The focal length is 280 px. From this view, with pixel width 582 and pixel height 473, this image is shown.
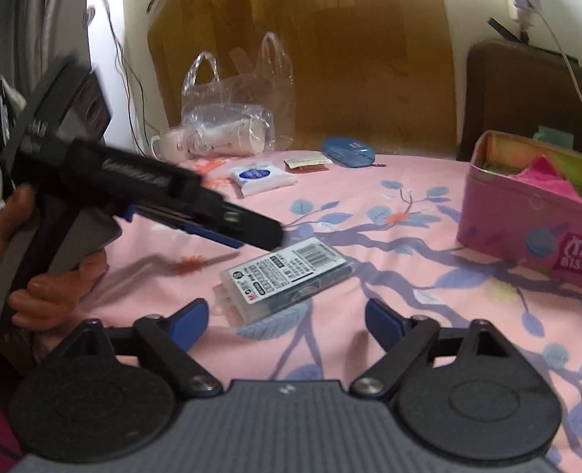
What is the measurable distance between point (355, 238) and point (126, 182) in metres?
0.160

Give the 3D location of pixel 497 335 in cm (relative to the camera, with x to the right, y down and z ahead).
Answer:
(6.5, 3.1, 6.6)

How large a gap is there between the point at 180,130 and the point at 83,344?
0.599 m

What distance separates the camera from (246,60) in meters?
0.522

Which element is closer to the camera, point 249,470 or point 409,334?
point 249,470

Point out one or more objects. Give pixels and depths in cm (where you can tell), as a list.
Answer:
- clear labelled case [287,280]
- tissue pack [262,177]: 34.4 cm
- pink biscuit tin [517,220]: 14.7 cm

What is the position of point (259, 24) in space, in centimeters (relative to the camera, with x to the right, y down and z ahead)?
(-6.8, -45.2, 46.6)

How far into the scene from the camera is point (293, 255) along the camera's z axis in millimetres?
182

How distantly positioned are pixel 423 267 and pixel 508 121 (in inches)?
16.24

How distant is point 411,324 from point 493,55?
502 mm

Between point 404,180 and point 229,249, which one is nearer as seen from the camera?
point 229,249

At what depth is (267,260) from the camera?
7.08 inches

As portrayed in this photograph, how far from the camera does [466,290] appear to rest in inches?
5.44

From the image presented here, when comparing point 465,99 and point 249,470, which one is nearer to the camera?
point 249,470

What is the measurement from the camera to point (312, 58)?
46.9 cm

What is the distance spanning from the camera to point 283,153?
51.0cm

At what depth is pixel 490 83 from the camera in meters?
0.332

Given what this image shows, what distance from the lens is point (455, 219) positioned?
209 mm
